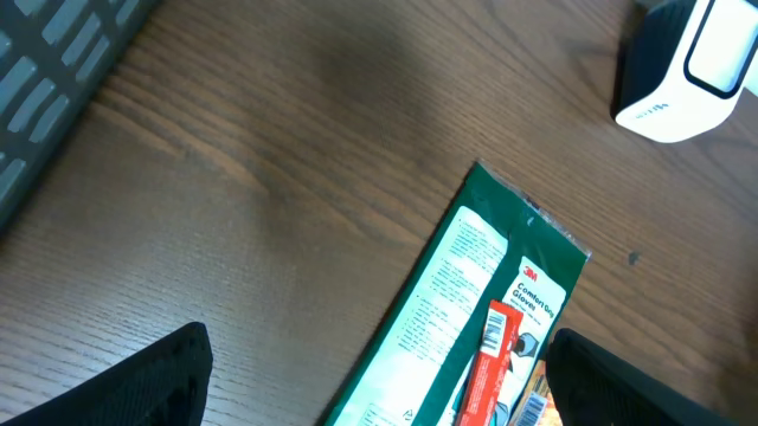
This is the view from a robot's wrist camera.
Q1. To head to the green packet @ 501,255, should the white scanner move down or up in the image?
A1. down

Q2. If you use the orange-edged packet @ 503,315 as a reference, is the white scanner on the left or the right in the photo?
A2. right

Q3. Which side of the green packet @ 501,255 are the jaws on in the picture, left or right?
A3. left

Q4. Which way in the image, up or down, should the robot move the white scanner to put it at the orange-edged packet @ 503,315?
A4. down

